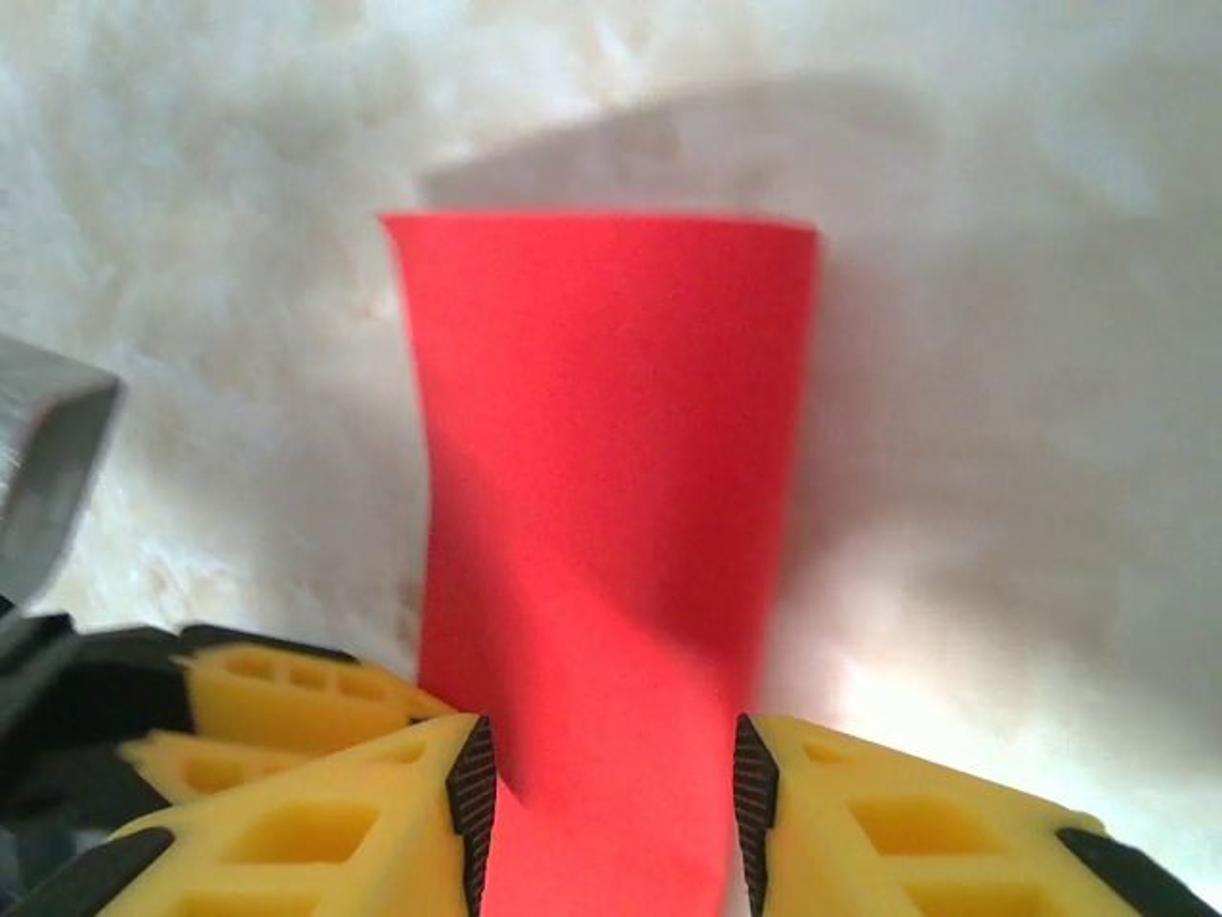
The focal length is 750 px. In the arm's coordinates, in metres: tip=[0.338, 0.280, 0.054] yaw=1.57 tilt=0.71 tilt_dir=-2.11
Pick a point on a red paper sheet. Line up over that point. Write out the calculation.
Red paper sheet: at (608, 362)
Going straight down, the gripper lands at: (769, 647)
Offset right in the picture ≈ -0.029 m
Offset up in the picture ≈ 0.049 m
Picture right, in the arm's axes = (cos(yaw), sin(yaw)) = (cos(1.57), sin(1.57)) = (0.001, 1.000)
Picture up, in the arm's axes = (-sin(yaw), cos(yaw)) = (-1.000, 0.001)
Move = offset right · picture right + offset up · picture up = -0.029 · (0.001, 1.000) + 0.049 · (-1.000, 0.001) = (-0.049, -0.029) m
New position = tip + move = (0.338, 0.280) + (-0.049, -0.029) = (0.289, 0.251) m
Length of the move = √((-0.049)² + (-0.029)²) = 0.057 m
Lined up to begin with (within 0.02 m)? 0.057 ≥ 0.02, so no
